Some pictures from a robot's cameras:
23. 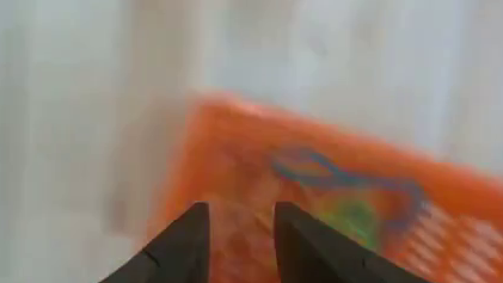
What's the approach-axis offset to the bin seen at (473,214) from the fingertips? The bin seen at (473,214): 6.5 centimetres.
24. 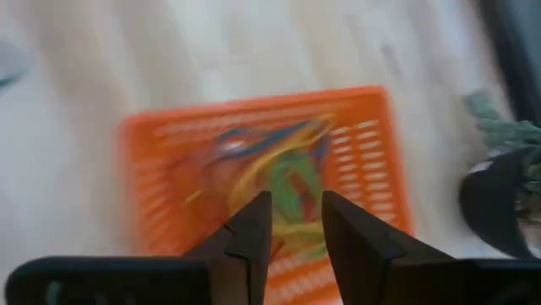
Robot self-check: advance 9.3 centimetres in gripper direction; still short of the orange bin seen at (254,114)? no
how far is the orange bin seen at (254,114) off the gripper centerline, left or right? Should be 2.1 centimetres left.
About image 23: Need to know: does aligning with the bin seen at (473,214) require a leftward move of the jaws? no
